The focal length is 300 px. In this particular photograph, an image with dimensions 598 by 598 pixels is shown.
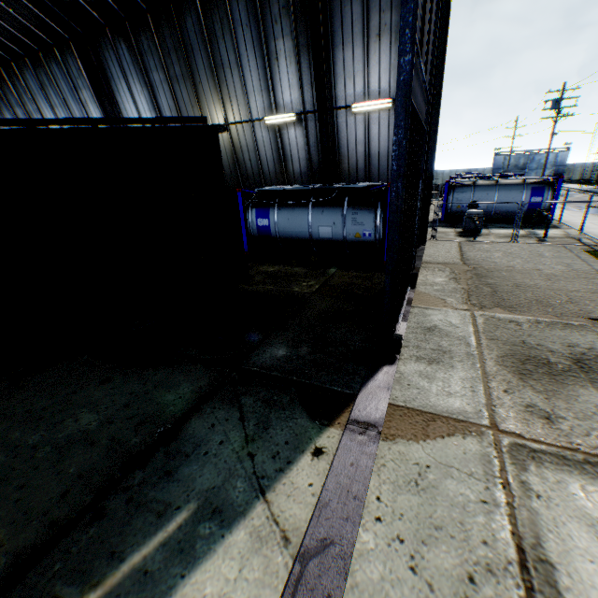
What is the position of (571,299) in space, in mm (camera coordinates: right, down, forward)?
(7273, 12, 7984)

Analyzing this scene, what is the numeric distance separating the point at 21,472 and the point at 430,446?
17.8 feet

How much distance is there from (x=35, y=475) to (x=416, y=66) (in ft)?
26.7

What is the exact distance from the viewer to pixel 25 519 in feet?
11.1

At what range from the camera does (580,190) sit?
43.0 metres

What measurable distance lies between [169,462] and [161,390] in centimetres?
168

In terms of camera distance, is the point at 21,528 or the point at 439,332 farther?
the point at 439,332

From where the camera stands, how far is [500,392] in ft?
15.9

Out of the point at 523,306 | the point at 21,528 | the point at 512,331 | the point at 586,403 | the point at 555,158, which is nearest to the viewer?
the point at 21,528

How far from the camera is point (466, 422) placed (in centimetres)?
433

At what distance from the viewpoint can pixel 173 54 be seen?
573 inches

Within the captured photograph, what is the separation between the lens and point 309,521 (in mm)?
3170

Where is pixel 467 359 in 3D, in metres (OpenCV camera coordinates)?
(3.25, 1.16, 5.75)

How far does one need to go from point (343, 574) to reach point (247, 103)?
17027 millimetres

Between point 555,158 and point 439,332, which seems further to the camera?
point 555,158

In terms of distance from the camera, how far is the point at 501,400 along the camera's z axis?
4707 millimetres

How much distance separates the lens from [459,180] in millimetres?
22578

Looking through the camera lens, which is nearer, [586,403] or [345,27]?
[586,403]

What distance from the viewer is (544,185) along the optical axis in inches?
791

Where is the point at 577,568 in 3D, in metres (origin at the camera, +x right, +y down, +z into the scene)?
(2.54, 2.45, 2.72)

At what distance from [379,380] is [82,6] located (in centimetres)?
2122

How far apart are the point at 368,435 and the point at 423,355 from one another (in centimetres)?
248

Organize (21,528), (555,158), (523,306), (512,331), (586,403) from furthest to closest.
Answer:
(555,158)
(523,306)
(512,331)
(586,403)
(21,528)
